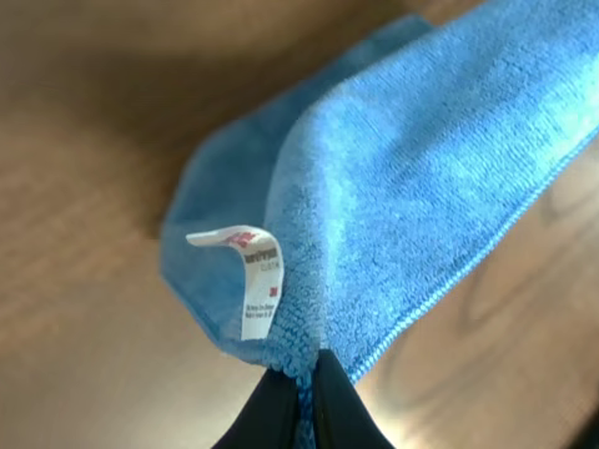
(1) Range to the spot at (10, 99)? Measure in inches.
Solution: 11.2 inches
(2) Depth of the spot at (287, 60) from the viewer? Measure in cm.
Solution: 33.5 centimeters
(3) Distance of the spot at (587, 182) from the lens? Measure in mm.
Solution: 400 millimeters
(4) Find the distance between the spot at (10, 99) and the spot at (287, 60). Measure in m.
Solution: 0.206 meters
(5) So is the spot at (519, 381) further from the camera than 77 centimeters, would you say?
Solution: No
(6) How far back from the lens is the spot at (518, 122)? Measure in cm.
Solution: 17.8 centimeters
